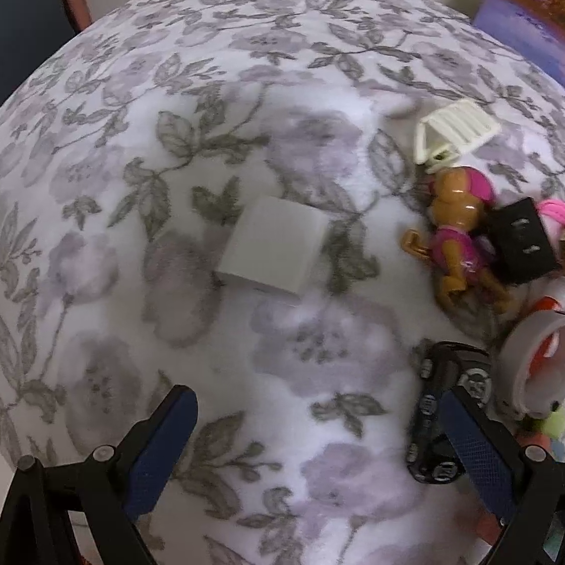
[request] How wide must the gripper open to fit around the white box? I need it in mm. Answer in JSON.
[reply] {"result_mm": 41}
